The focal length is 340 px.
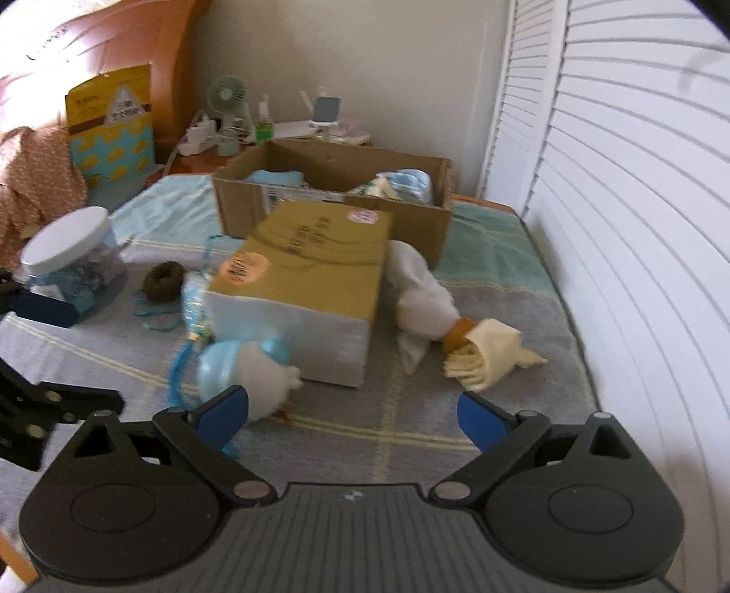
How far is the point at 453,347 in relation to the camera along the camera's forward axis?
212mm

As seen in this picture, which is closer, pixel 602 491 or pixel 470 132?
pixel 602 491

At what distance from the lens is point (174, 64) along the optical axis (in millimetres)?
626

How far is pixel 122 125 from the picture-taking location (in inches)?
24.78

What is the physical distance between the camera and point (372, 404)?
19.7 centimetres

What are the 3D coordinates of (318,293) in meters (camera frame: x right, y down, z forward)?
(-0.018, -0.011, 0.179)

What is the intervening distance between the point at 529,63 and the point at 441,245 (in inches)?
21.61

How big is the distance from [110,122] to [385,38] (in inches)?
29.91

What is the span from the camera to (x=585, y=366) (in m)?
0.238

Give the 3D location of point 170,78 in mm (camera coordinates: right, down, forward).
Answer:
(-485, -623, 642)

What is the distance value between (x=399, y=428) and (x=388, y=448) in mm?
15

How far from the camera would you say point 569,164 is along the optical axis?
295 millimetres

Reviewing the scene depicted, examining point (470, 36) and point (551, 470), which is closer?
point (551, 470)

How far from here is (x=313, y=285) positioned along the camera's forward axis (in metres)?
0.182

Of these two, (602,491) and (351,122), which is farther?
(351,122)

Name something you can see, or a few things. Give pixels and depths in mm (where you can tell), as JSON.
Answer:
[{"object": "brown furry ring", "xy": [164, 281]}, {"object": "blue-and-white plush toy", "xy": [249, 365], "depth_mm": 162}, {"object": "open cardboard box", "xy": [338, 183], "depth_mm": 394}, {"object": "gold box", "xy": [310, 269], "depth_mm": 192}, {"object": "white-lidded jar", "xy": [69, 256], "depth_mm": 199}]

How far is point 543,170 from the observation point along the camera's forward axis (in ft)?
1.214

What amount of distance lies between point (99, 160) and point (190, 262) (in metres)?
0.692
